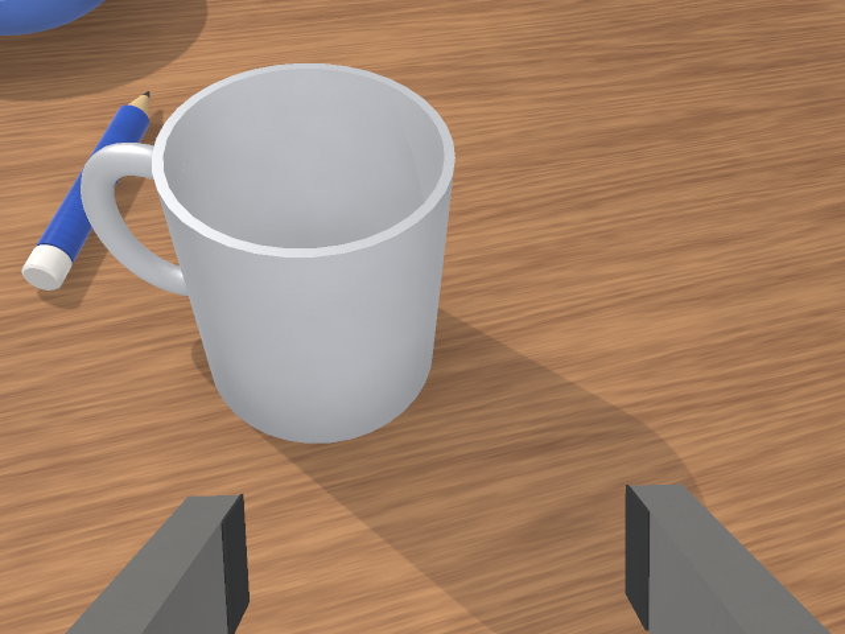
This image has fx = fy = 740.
Operator: The distance from the gripper fingertips to the marker at (x=71, y=215) is what? Answer in inches. Return JSON.
Robot: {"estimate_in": 8.6}
Operator: How should I move, left or right, to get my gripper in line with the mug at (x=297, y=188)? Return JSON.
Robot: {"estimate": "left"}
Operator: does the gripper's pointing line pass within 1.8 inches of the surface at (x=402, y=480)
Return JSON.
Robot: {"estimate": true}
Operator: Let me know if the surface at (x=367, y=602) or the surface at (x=339, y=21) is nearer to the fingertips. Return JSON.
Robot: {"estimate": "surface at (x=367, y=602)"}
Operator: Would you say the end effector should go up or down, in its camera view, to point directly at the mug at (x=297, y=188)? Return JSON.
Robot: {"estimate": "up"}
Operator: How far forward of the tool tip is the mug at (x=297, y=188), along the tool axis? Answer in inches. Return JSON.
Robot: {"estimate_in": 4.9}
Operator: Distance from the jaw tips to the surface at (x=402, y=480) along the approach axis? Answer in inches. Return JSON.
Robot: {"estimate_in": 3.6}
